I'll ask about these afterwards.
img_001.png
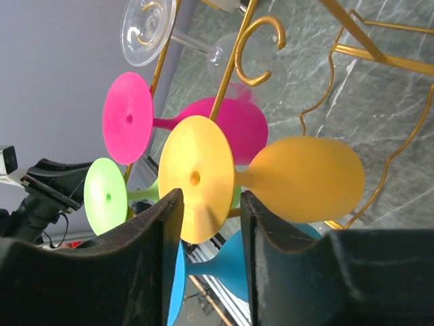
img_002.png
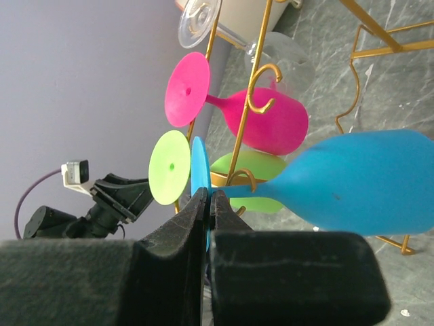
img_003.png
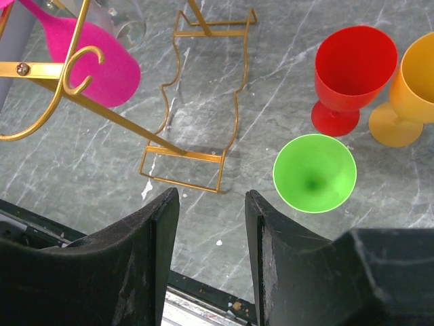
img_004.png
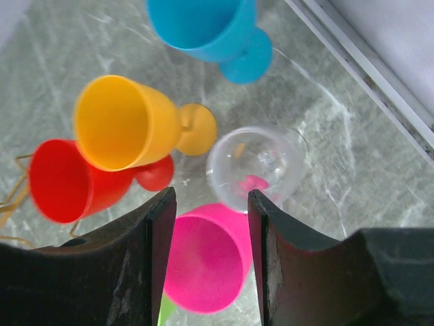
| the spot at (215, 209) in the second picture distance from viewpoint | 110 millimetres |
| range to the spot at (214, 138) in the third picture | 499 millimetres |
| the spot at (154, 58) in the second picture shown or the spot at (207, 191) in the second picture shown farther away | the spot at (154, 58) in the second picture shown |
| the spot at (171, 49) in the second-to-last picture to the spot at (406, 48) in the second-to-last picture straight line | 437 millimetres |
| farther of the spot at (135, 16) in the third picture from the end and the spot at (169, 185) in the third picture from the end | the spot at (135, 16) in the third picture from the end |
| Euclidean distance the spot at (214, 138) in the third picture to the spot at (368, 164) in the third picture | 262 millimetres |
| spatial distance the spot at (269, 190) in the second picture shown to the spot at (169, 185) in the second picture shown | 118 millimetres |
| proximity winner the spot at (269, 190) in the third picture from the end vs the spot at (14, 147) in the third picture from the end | the spot at (269, 190) in the third picture from the end |
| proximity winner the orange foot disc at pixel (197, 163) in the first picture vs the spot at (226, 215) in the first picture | the spot at (226, 215) in the first picture |
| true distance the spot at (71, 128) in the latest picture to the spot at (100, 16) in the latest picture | 191 millimetres |
